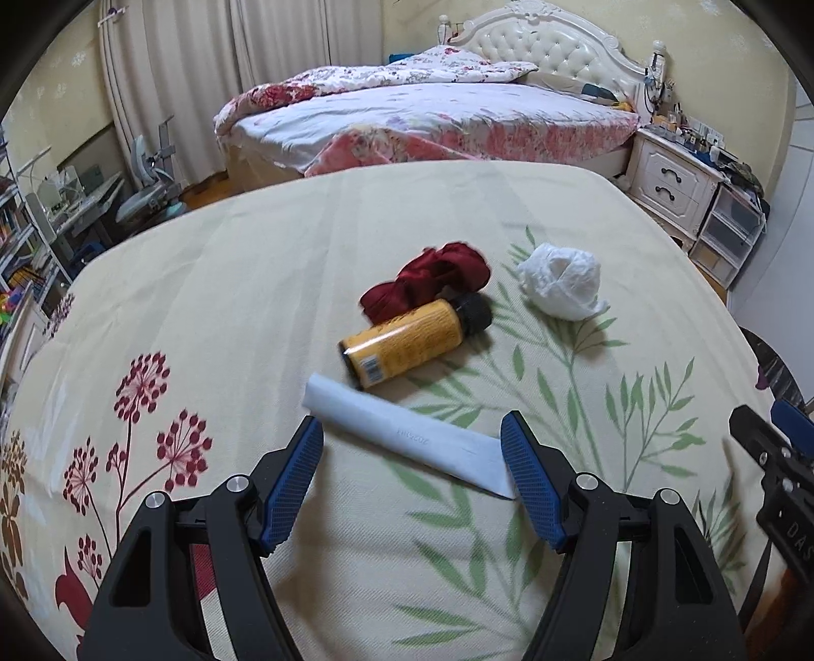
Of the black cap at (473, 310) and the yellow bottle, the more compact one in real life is the black cap.
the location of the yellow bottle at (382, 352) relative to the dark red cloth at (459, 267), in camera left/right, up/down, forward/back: 3.3 cm left, 3.9 cm down and 1.7 cm back
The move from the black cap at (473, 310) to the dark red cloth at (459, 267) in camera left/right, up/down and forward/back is 0.5 cm left, 2.1 cm up and 0.4 cm forward.
